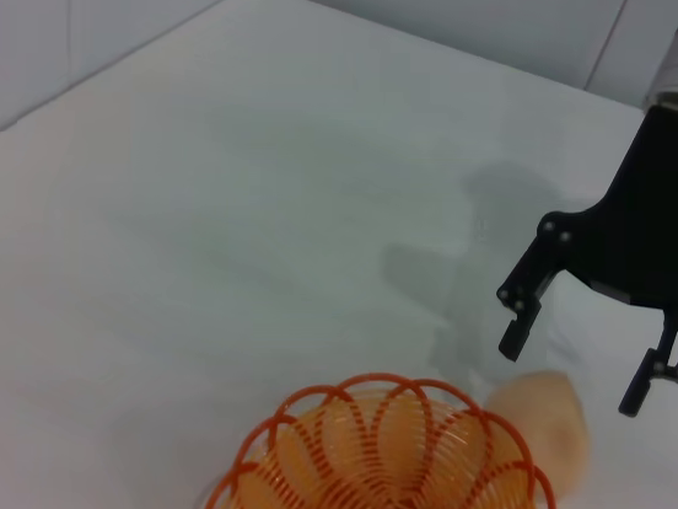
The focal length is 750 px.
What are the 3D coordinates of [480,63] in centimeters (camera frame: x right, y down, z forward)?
(16.9, -22.8, 90.7)

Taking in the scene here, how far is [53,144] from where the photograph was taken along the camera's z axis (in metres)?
0.58

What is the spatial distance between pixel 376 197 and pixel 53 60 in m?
0.29

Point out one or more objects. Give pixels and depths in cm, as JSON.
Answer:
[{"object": "pastry", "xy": [549, 423], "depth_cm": 41.0}, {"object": "basket", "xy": [387, 485], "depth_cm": 37.8}]

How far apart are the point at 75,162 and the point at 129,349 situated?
7.83 inches

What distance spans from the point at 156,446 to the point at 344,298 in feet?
0.57

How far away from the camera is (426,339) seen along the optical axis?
500 mm

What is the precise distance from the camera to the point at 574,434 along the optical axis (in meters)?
0.41

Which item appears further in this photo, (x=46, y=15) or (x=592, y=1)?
(x=592, y=1)

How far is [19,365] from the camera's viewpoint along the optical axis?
41.1 centimetres

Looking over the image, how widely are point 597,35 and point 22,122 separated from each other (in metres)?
0.64

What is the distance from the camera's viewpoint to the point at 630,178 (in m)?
0.39

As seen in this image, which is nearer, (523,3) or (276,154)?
(276,154)

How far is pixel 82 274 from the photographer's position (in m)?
0.48

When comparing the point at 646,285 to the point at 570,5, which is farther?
the point at 570,5

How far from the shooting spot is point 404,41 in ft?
2.99

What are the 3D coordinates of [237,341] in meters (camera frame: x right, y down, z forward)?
(-0.063, 0.054, 0.461)

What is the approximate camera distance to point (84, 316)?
1.475 feet
